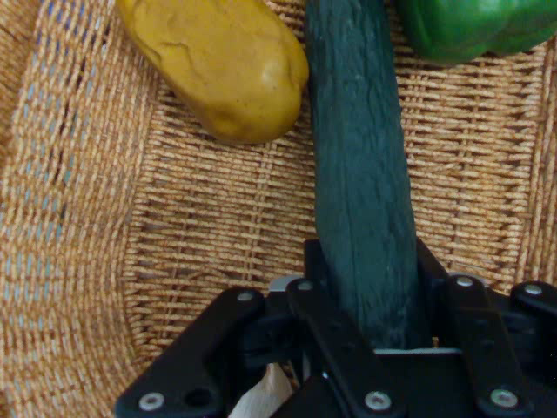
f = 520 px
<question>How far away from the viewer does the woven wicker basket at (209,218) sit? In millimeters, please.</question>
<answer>245 mm</answer>
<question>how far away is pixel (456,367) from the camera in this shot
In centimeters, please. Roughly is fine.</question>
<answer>11 cm</answer>
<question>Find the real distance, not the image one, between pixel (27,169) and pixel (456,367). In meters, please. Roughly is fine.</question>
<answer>0.19 m</answer>
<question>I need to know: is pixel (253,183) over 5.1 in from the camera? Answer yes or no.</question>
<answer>yes</answer>
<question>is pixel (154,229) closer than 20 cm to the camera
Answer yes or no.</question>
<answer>no</answer>
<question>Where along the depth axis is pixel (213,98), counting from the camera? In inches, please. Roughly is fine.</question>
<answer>8 in</answer>
